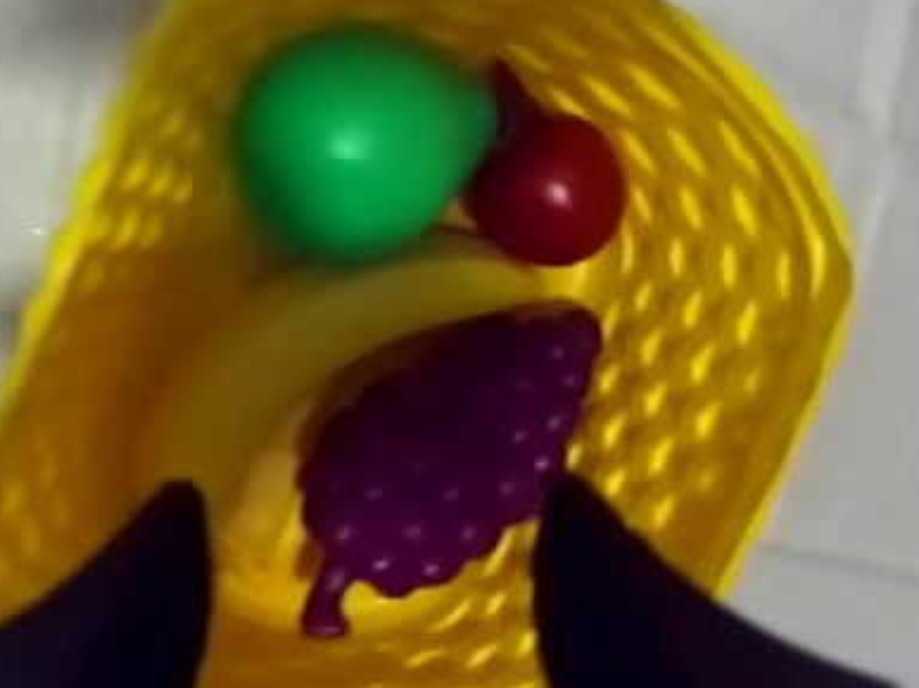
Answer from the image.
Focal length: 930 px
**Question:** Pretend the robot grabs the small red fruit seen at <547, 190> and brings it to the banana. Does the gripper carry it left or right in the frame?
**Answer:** left

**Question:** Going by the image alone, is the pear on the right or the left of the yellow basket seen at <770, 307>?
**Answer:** left

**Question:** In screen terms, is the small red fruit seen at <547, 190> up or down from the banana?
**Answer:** up

